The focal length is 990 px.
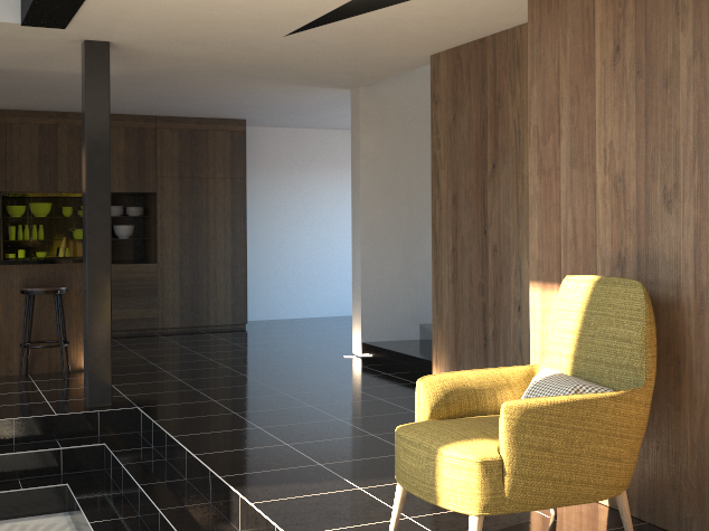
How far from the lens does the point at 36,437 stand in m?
7.18

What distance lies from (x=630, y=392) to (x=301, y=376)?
17.1 ft

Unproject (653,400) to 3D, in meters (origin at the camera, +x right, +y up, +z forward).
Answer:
(1.31, -0.59, 4.29)

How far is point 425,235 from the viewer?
32.9 ft

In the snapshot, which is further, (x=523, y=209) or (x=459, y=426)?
(x=523, y=209)

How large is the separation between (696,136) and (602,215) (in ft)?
2.34

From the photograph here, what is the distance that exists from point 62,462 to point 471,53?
4103 mm

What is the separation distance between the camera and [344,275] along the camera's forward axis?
14421 mm

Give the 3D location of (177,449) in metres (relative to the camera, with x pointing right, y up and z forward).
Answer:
(-1.08, -1.13, 6.26)

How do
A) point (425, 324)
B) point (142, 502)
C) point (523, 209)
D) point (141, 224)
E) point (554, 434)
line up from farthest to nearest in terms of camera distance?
point (141, 224) → point (425, 324) → point (523, 209) → point (142, 502) → point (554, 434)

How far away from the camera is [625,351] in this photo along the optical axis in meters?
4.01

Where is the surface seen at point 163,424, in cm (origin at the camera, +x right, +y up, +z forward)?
(-127, -106, 680)

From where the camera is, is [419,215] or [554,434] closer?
[554,434]

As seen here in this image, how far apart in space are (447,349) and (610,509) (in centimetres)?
328

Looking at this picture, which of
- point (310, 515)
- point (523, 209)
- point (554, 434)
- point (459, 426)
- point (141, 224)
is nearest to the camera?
point (554, 434)

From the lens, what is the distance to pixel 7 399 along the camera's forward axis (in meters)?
7.89

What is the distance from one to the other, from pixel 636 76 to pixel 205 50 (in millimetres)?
4305

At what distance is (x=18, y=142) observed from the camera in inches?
466

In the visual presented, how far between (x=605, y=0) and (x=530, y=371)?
1761 mm

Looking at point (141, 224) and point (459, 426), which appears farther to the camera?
point (141, 224)

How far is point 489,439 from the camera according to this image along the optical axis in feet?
12.4

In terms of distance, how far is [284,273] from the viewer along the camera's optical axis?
14.1m

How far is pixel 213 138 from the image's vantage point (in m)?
12.7
